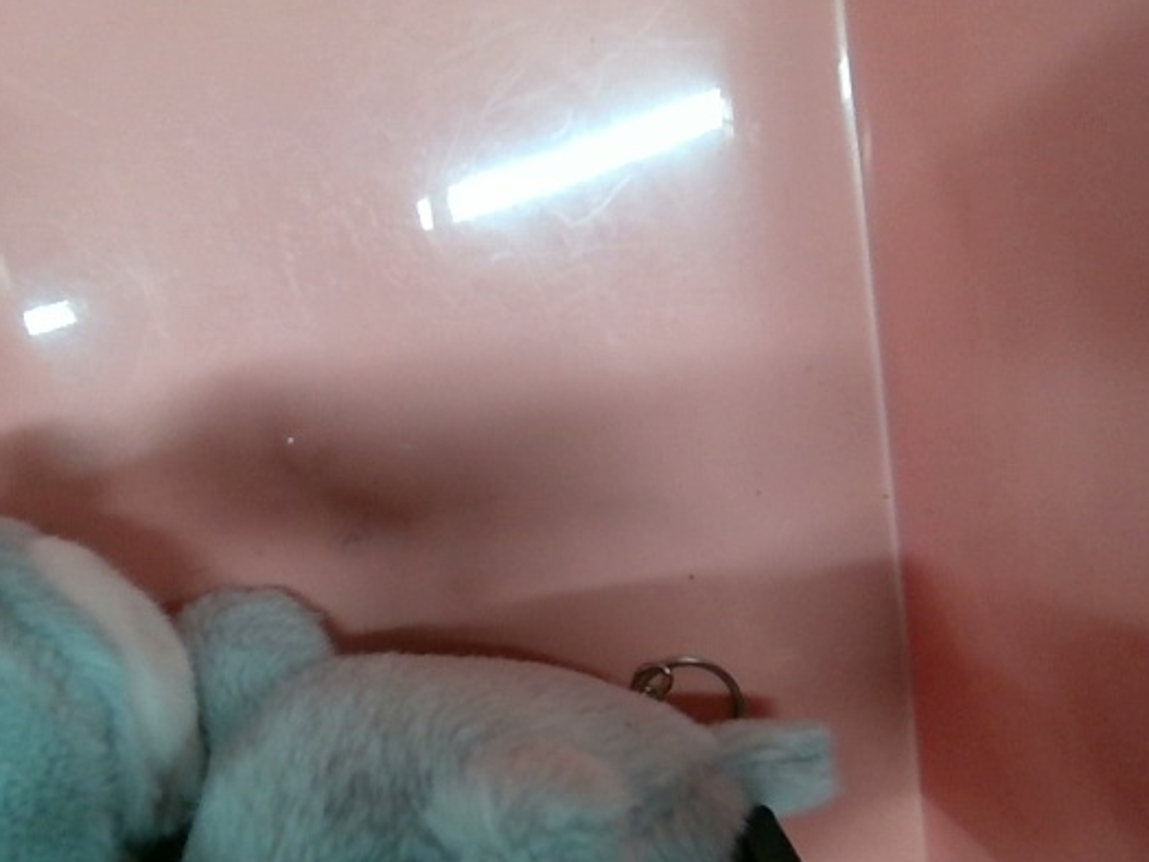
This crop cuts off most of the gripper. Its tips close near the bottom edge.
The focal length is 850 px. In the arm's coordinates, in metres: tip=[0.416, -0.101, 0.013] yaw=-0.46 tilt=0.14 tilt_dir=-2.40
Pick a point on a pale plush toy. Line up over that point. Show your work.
Pale plush toy: pixel (445, 847)
Going straight down, the gripper lands at: (486, 780)
Error right in the image: about 0.001 m
Error up in the image: about 0.027 m (measured parallel to the ground, though from here the point appears below the landing spot)
Image right, in the arm's axes = (cos(yaw), sin(yaw)) = (cos(-0.46), sin(-0.46)) = (0.896, -0.444)
Image up, in the arm's axes = (-sin(yaw), cos(yaw)) = (0.444, 0.896)
Move = error right * image right + error up * image up = 0.001 * (0.896, -0.444) + 0.027 * (0.444, 0.896) = (0.013, 0.024) m
New position = tip + move = (0.416, -0.101) + (0.013, 0.024) = (0.429, -0.077) m
Length of the move = sqrt(0.013^2 + 0.024^2) = 0.027 m
Already lined up (within 0.02 m)? 0.027 >= 0.02, so no
